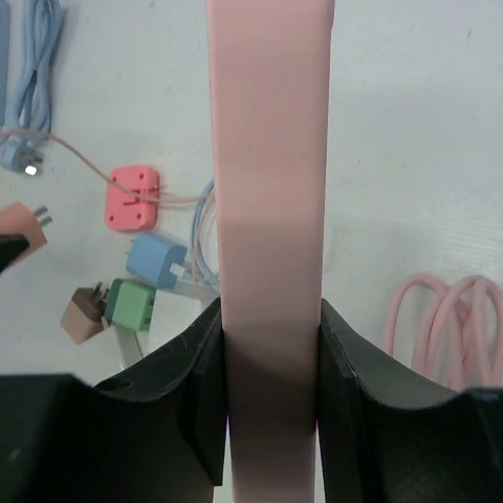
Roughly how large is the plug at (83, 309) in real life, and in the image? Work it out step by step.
Real size ≈ 5.4 cm
Opposite edges: (80, 343), (86, 288)
Apparent size = √((86 − 80)² + (343 − 288)²) = 55 px
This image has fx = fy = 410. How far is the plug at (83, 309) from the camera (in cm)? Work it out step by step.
Depth = focal length × real size ÷ apparent size = 410 × 5.4 ÷ 55 = 40.3 cm
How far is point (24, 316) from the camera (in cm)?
47.7
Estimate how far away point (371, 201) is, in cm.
32.3
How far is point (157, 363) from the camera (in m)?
0.087
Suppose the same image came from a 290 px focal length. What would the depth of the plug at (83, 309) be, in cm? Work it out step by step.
Depth = focal length × real size ÷ apparent size = 290 × 5.4 ÷ 55 = 28.5 cm
